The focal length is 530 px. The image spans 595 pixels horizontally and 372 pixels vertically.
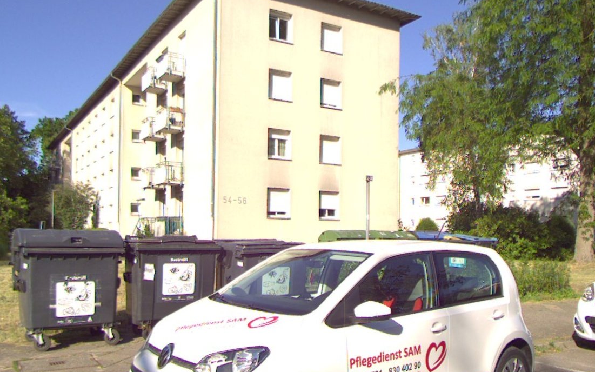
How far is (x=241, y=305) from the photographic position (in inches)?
145

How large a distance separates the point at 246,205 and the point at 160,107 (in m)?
7.25

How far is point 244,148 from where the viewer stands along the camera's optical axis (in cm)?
2505

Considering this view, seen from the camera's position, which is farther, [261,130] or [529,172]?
[529,172]

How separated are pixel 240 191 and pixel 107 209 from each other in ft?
74.5

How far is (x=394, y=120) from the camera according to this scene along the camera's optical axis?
98.9 ft

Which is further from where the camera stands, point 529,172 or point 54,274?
point 529,172

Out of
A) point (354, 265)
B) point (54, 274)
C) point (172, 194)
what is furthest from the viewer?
point (172, 194)

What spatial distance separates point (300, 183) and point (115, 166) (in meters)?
20.2

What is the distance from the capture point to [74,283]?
6.43m

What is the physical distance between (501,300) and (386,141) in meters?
25.5

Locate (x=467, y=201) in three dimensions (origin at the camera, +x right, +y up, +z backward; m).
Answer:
(12.27, -1.14, -39.07)

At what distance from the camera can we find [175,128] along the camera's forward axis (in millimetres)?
28957

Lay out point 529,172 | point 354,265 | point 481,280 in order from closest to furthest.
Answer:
point 354,265 → point 481,280 → point 529,172

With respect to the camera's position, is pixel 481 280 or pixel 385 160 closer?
pixel 481 280

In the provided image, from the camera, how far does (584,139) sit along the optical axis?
68.6 ft

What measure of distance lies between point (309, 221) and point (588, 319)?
64.1 feet

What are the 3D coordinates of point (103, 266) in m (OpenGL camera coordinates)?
(-2.48, -0.99, -6.64)

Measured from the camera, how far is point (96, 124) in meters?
47.9

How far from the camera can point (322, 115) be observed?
27.6m

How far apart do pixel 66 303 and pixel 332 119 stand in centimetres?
2248

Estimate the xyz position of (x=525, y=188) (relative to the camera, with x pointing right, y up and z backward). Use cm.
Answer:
(2330, -37, -5551)

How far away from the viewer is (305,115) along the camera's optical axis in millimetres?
27015
